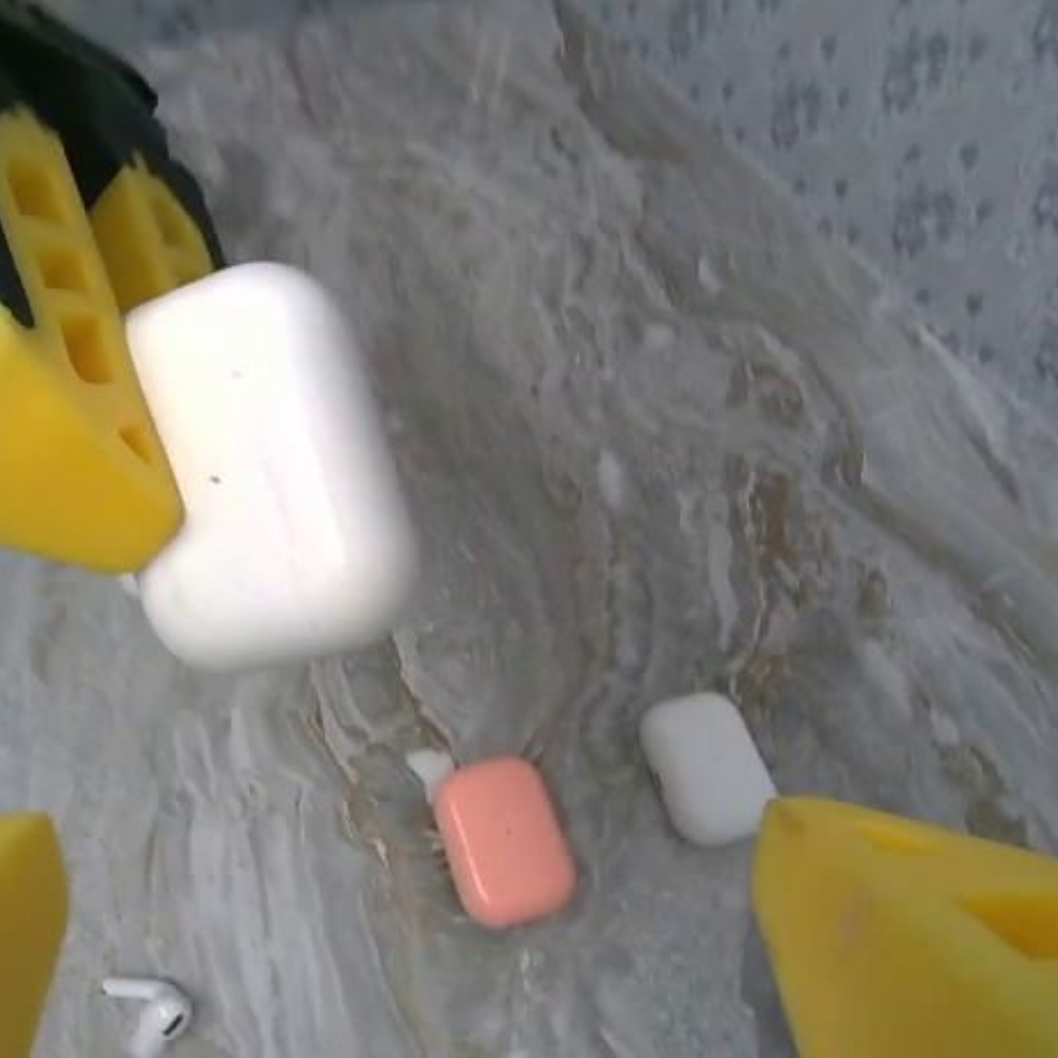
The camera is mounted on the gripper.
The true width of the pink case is 4.3 cm.
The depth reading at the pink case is 32.9 cm.
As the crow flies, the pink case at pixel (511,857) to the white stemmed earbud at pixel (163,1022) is 13.2 cm.
